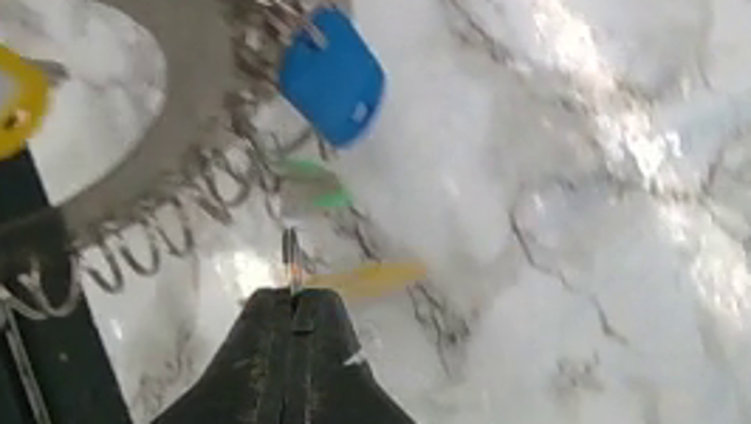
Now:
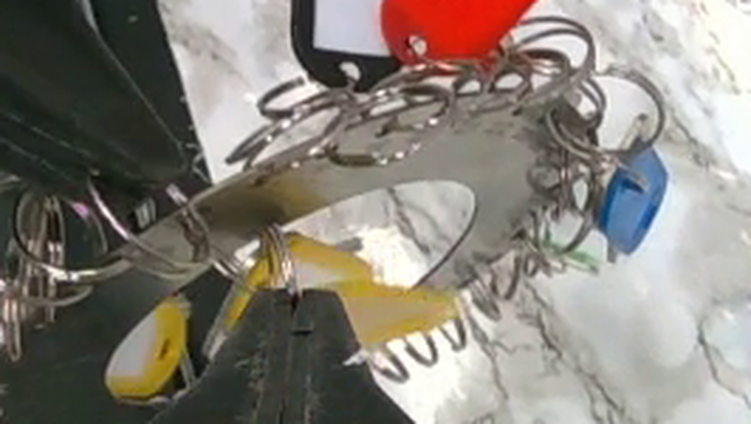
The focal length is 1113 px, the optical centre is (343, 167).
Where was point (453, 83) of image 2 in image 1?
moved
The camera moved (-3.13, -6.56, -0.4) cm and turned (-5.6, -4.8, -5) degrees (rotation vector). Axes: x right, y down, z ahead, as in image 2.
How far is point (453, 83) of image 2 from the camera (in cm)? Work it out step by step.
Same point in image 1: it moved, so can't triangulate
Estimated depth ≈ 18.5 cm
